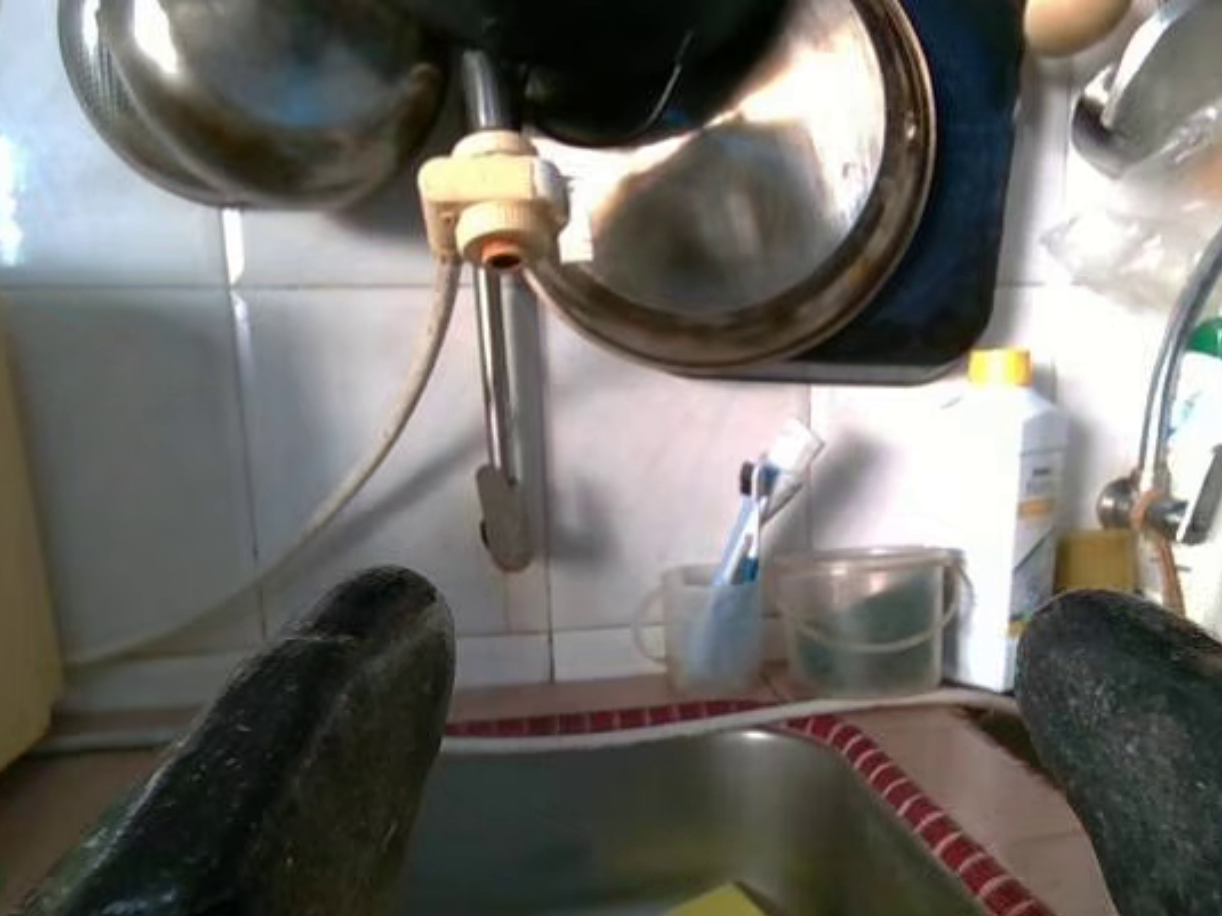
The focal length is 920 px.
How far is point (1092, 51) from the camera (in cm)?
62.6
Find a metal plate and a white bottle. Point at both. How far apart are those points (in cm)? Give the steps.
Metal plate: pixel (743, 234), depth ≈ 54.2 cm
White bottle: pixel (992, 503), depth ≈ 59.0 cm
Difference across the image ≈ 22.7 cm
Depth difference = 59.0 - 54.2 = 4.8 cm
Total distance = √(difference across the image² + depth difference²) = √(22.7² + 4.8²) = 23.2 cm
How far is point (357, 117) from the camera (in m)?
0.466
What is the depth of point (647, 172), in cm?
53.7
